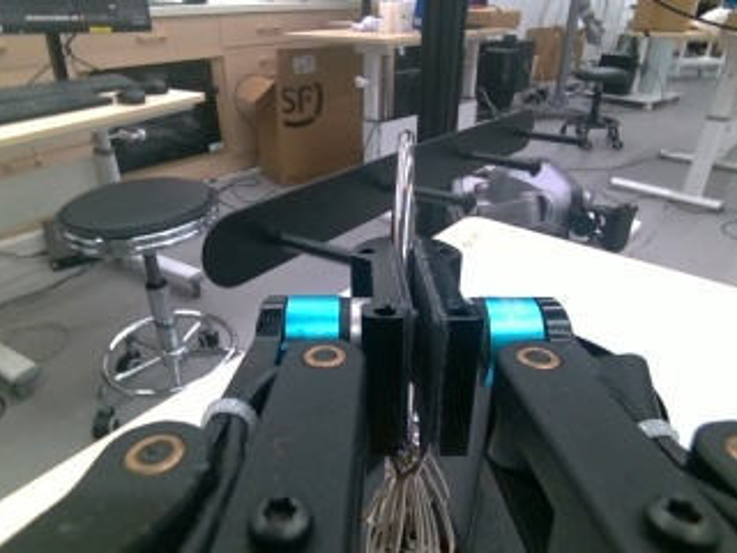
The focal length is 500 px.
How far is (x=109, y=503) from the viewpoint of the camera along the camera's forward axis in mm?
49

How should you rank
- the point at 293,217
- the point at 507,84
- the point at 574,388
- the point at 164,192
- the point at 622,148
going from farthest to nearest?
the point at 507,84 > the point at 622,148 > the point at 164,192 > the point at 293,217 > the point at 574,388

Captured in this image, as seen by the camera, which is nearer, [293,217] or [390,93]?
[293,217]

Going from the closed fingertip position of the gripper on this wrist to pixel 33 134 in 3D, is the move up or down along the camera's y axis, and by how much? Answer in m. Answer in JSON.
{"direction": "up", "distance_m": 0.316}

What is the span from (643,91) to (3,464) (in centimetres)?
473.4

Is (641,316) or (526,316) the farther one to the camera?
(641,316)

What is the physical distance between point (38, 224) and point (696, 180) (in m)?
2.95

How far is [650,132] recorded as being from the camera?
11.550 ft

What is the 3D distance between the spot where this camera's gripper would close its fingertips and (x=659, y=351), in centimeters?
37.7

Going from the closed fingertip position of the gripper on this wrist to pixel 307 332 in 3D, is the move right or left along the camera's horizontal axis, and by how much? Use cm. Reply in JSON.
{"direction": "left", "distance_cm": 1.9}

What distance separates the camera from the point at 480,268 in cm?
55.2

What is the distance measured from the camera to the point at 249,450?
5.6cm

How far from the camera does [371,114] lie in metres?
2.13

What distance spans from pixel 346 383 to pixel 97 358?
4.913ft

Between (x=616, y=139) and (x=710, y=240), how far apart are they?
4.535 feet

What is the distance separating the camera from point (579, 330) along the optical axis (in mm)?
433

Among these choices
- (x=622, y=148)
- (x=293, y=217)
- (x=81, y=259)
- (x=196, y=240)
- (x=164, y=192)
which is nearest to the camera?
(x=293, y=217)

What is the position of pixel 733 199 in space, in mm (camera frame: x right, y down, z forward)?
(1748, -370, 2417)

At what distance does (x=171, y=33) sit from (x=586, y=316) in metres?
2.31

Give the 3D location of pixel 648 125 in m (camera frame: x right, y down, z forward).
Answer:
(2.056, -1.110, 3.695)

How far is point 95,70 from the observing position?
2.00 m

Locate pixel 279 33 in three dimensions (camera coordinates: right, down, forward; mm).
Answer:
(-456, -1248, 2534)

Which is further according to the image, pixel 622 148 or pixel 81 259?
pixel 622 148

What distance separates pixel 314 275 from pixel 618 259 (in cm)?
125.4

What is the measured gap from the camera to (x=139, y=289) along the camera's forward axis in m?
1.68

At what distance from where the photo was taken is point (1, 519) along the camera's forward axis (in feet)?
0.94

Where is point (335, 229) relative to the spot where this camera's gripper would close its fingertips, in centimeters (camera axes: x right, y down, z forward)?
(-2.0, -2.4, 7.8)
